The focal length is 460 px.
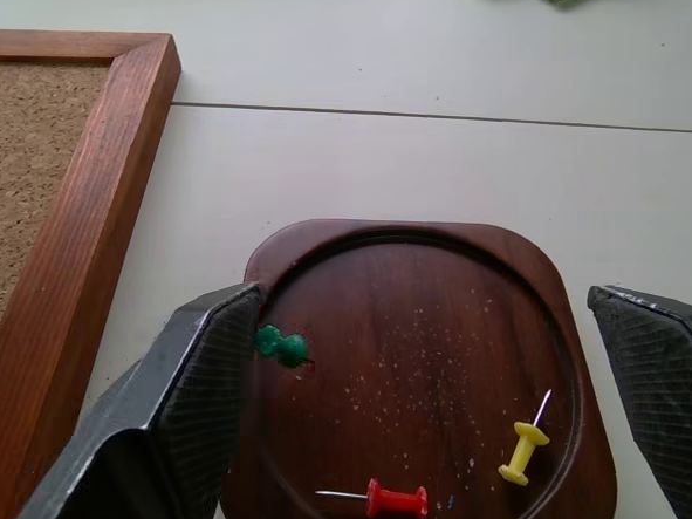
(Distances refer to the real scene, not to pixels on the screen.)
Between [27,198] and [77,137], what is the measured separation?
2.9 cm

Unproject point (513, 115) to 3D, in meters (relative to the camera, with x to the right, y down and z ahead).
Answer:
(0.074, -0.064, 0.204)

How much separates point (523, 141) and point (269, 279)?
12.7 centimetres

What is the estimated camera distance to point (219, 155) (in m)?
0.176

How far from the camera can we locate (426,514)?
0.106 meters

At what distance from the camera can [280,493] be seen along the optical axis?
10.6cm

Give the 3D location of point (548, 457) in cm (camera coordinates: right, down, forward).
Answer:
(5.3, 5.2, 11.9)

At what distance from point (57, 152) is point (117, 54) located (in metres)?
0.054

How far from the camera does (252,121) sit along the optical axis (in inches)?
7.43

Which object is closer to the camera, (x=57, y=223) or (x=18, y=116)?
(x=57, y=223)

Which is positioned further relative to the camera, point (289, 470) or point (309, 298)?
point (309, 298)

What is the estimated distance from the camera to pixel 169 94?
0.189m

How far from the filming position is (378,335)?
134 millimetres

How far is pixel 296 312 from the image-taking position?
0.136 metres

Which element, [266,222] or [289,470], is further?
[266,222]

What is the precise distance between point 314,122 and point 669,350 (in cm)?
15.2

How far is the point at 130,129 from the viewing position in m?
0.159
